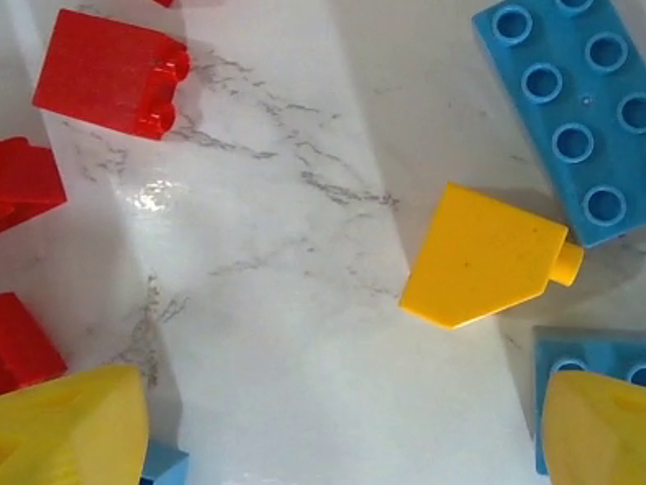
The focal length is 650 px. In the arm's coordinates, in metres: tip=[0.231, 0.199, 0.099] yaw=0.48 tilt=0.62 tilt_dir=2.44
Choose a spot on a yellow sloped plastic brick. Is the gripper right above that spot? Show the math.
Yellow sloped plastic brick: at (482, 255)
Where the gripper would land: (429, 327)
Error right in the image ~ 0.017 m
Error up in the image ~ 0.020 m
Image right, in the arm's axes = (cos(yaw), sin(yaw)) = (cos(0.48), sin(0.48)) = (0.887, 0.462)
Image up, in the arm's axes = (-sin(yaw), cos(yaw)) = (-0.462, 0.887)
Move = error right * image right + error up * image up = 0.017 * (0.887, 0.462) + 0.020 * (-0.462, 0.887) = (0.006, 0.026) m
Target = tip + move = (0.231, 0.199) + (0.006, 0.026) = (0.237, 0.225) m
Length of the move = sqrt(0.006**2 + 0.026**2) = 0.027 m
Lined up (within 0.02 m)? 0.027 >= 0.02, so no
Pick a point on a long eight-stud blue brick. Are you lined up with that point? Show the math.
Long eight-stud blue brick: at (589, 107)
Where the gripper would land: (429, 327)
Error right in the image ~ 0.042 m
Error up in the image ~ 0.055 m
Image right, in the arm's axes = (cos(yaw), sin(yaw)) = (cos(0.48), sin(0.48)) = (0.887, 0.462)
Image up, in the arm's axes = (-sin(yaw), cos(yaw)) = (-0.462, 0.887)
Move = error right * image right + error up * image up = 0.042 * (0.887, 0.462) + 0.055 * (-0.462, 0.887) = (0.012, 0.068) m
Target = tip + move = (0.231, 0.199) + (0.012, 0.068) = (0.243, 0.267) m
Length of the move = sqrt(0.012**2 + 0.068**2) = 0.069 m
Lined up (within 0.02 m)? 0.069 >= 0.02, so no
